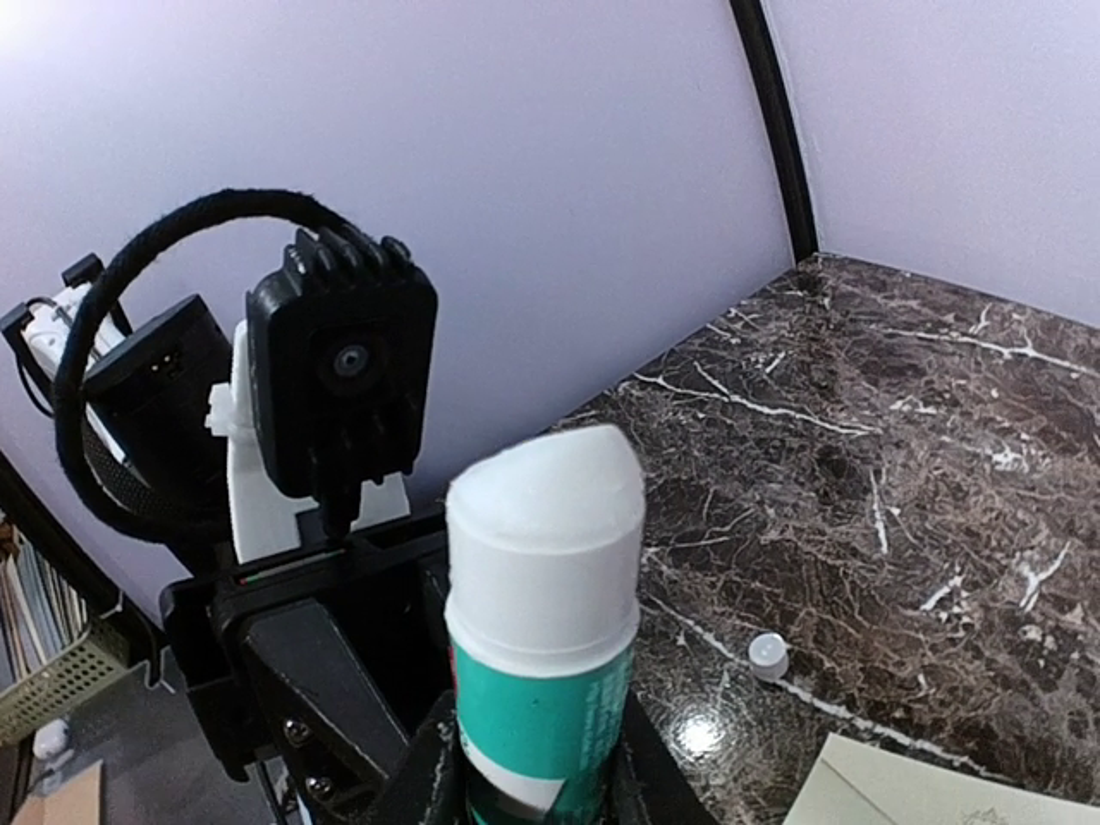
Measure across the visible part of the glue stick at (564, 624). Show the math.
Physical span ≈ 2.1 cm
Opposite edges: (447, 623), (636, 626)
Apparent span = √((636 − 447)² + (626 − 623)²) = 189 px
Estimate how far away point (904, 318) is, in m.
0.56
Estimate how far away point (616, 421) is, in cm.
60.4
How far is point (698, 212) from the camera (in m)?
0.70
